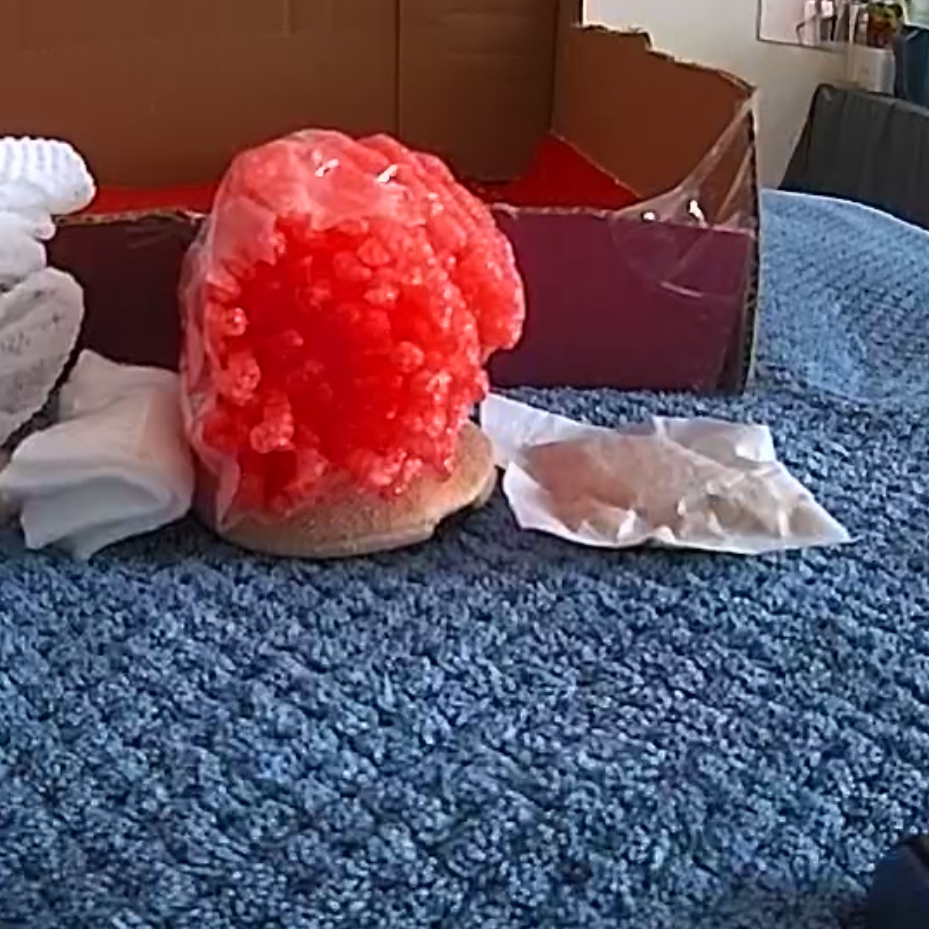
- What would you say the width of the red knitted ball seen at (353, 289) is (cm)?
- Best guess: 5.1 centimetres.
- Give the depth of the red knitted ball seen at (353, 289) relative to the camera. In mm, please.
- Looks like 144 millimetres.
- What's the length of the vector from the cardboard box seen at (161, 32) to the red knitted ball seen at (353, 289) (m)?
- approx 0.349 metres
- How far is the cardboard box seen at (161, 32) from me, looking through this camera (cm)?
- It's about 41.7 centimetres away.
